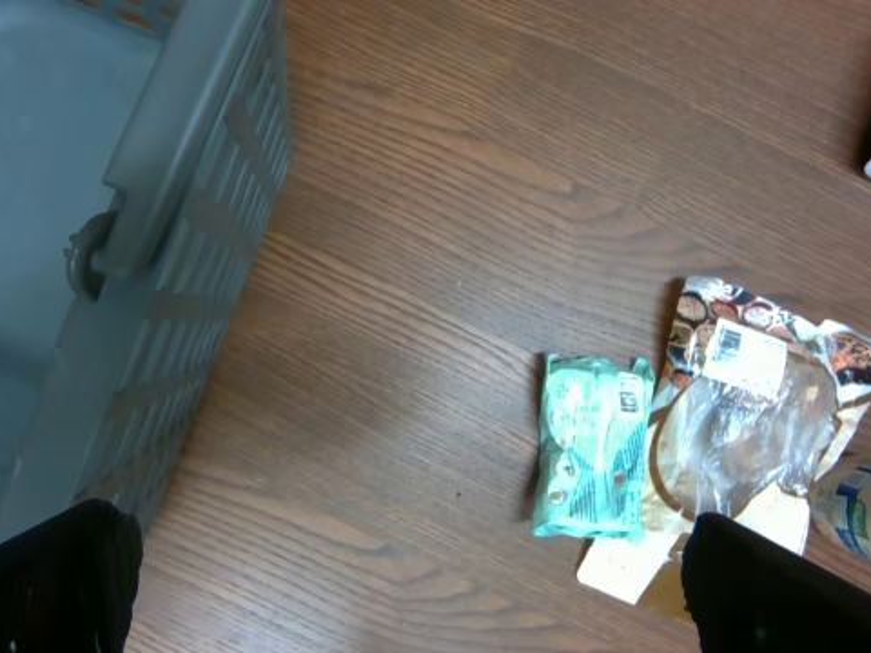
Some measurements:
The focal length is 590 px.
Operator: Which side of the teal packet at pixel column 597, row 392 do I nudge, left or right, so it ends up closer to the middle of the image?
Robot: right
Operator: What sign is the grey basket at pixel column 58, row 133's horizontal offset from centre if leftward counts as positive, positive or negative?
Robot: positive
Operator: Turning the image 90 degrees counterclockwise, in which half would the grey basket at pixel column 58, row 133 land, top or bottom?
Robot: bottom
